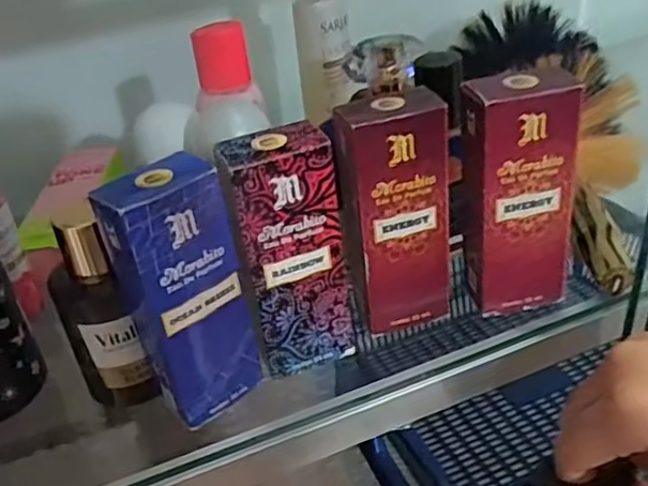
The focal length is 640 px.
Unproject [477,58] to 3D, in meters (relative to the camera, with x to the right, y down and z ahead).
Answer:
(0.119, -0.144, 0.508)

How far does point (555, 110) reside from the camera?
0.263 meters

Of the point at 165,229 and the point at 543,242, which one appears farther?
the point at 543,242

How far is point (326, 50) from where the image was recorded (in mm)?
399

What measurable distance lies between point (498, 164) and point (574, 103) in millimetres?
37

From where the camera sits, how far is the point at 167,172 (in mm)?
232

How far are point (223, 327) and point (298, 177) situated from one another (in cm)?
7.0

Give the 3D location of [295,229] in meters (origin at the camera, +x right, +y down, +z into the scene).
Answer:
(-0.012, -0.005, 0.255)

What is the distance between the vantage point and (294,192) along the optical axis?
247 mm

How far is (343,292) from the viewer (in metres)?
0.280

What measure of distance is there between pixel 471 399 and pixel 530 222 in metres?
0.221

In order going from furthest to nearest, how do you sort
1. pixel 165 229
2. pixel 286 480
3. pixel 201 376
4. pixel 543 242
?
pixel 286 480, pixel 543 242, pixel 201 376, pixel 165 229

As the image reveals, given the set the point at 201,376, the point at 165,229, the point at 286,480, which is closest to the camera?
the point at 165,229

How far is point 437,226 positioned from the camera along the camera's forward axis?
28.6 cm

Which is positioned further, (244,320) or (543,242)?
(543,242)

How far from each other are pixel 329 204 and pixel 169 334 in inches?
3.15

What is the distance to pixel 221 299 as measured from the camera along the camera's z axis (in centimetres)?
25.6

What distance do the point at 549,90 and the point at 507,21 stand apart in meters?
0.279

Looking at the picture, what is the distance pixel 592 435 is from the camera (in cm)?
25.4

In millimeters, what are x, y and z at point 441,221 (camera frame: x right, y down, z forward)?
(52, -10, 286)

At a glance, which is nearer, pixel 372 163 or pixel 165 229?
pixel 165 229

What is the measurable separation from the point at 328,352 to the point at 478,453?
194 millimetres

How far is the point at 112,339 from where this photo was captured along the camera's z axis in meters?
0.265
